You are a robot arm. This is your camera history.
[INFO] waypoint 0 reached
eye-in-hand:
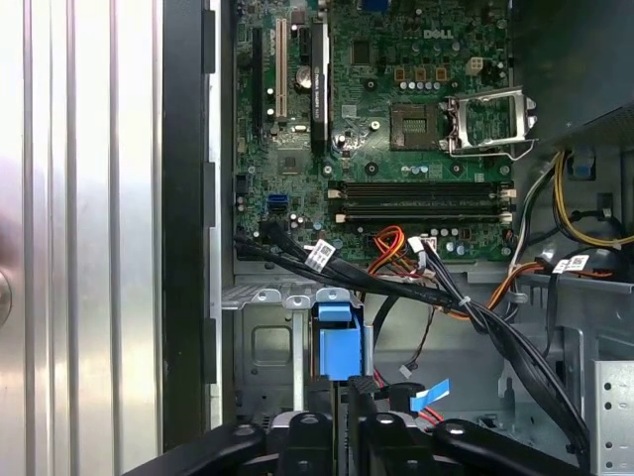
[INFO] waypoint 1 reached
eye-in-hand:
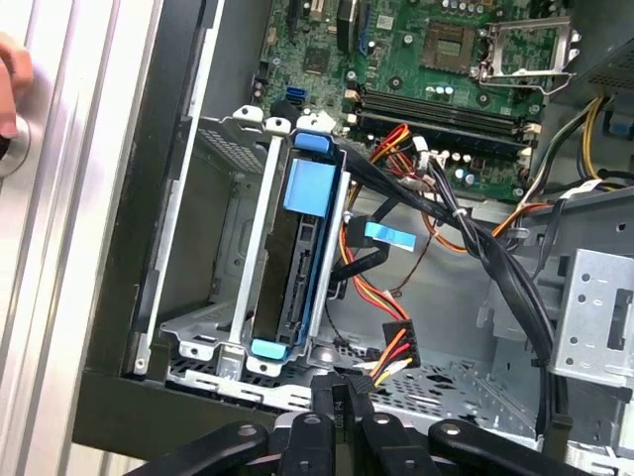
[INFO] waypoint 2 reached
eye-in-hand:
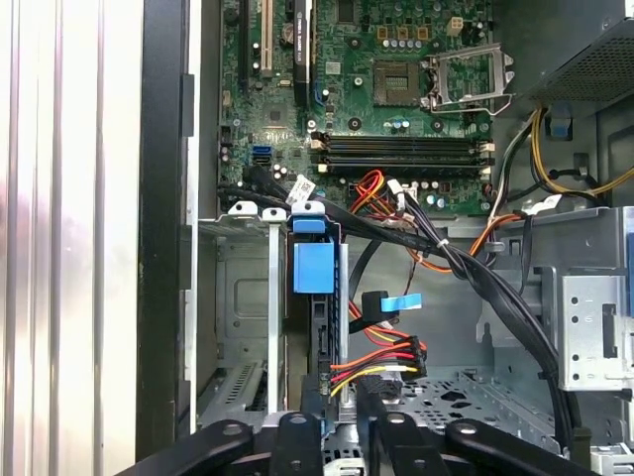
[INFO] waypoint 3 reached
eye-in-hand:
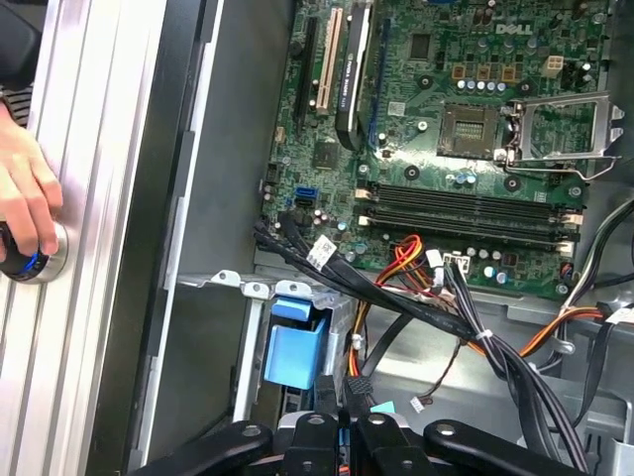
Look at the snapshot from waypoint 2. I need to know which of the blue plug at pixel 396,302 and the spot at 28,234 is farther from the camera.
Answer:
the spot at 28,234
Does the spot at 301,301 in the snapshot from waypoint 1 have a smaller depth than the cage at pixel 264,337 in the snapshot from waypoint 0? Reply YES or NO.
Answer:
YES
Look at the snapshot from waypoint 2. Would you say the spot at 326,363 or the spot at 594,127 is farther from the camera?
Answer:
the spot at 594,127
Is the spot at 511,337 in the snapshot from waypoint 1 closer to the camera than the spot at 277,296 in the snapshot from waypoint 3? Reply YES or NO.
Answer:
NO
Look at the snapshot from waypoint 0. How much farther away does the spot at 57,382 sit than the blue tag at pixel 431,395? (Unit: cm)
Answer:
about 17.0 cm
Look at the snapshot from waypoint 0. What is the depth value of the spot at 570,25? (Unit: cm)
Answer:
about 28.1 cm
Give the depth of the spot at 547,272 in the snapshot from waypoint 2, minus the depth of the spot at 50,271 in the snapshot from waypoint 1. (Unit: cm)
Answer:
-9.4 cm
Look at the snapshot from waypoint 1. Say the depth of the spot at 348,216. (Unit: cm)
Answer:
about 27.3 cm
